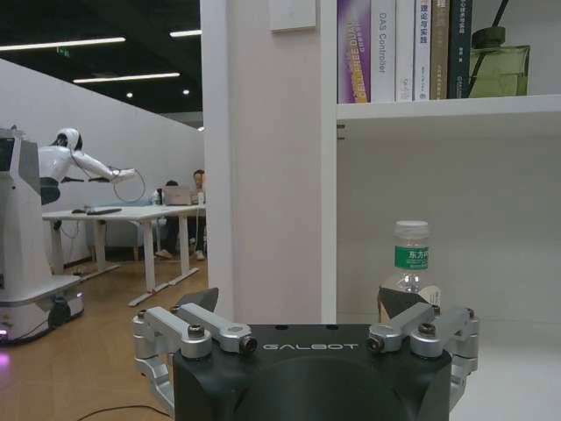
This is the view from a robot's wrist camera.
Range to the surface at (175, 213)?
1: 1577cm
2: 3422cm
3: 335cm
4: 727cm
3: 335cm
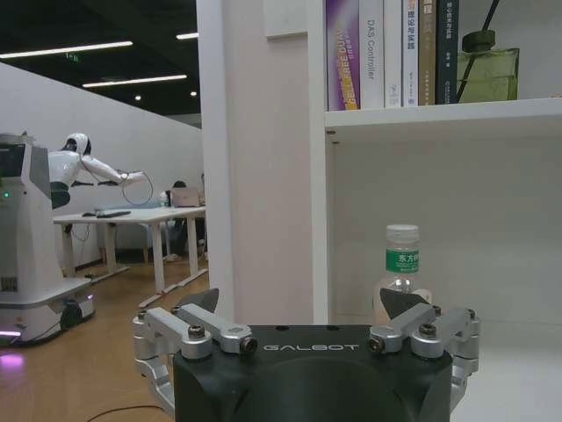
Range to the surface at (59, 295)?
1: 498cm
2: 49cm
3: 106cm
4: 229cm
4: 229cm
